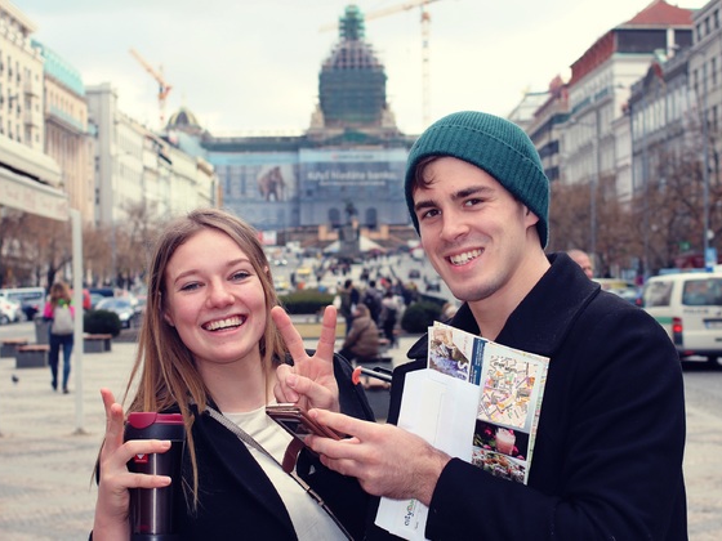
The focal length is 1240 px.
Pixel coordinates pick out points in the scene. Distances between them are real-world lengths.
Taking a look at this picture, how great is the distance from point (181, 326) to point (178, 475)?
0.52 m

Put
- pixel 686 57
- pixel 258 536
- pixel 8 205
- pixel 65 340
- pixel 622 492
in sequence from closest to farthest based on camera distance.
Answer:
pixel 622 492 < pixel 258 536 < pixel 8 205 < pixel 65 340 < pixel 686 57

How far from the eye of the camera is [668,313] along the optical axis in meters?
21.3

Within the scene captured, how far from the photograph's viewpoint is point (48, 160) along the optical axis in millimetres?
11602

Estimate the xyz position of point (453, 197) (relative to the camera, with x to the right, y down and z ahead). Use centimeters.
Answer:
(19, -15, 256)

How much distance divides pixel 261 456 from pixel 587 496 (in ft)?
3.03

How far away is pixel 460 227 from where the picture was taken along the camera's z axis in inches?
99.7

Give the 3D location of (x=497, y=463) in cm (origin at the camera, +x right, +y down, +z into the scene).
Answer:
(26, 36, 235)

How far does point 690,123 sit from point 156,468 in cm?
6434

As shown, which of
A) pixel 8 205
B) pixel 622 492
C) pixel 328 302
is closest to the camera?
pixel 622 492

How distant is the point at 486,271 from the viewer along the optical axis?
2.54 m

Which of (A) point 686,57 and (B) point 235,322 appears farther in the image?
(A) point 686,57

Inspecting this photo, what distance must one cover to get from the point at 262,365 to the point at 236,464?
481 mm

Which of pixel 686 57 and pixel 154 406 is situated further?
pixel 686 57

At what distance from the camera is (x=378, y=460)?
2.26 metres

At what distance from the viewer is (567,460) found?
2.32 m

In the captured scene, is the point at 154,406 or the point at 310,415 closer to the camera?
the point at 310,415

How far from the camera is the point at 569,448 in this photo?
7.72 ft

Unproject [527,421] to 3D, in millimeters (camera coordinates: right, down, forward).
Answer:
(309, 280, 2295)

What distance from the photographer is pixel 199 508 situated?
283cm

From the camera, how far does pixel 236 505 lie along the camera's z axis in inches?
112

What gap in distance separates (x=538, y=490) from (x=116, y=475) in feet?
2.85

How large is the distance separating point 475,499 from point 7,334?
44837 mm
